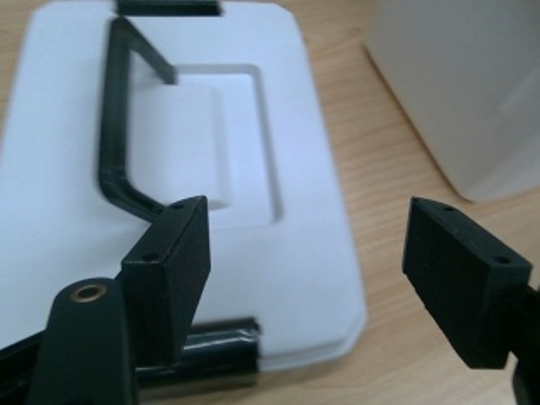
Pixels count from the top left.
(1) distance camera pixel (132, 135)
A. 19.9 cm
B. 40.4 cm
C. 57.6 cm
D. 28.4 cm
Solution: A
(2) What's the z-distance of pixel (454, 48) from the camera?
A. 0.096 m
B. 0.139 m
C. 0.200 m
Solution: C
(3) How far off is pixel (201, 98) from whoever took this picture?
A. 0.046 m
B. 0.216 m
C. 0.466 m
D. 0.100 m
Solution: B
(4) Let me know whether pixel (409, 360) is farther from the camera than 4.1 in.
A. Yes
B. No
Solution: A
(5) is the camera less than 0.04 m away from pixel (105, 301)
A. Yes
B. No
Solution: B
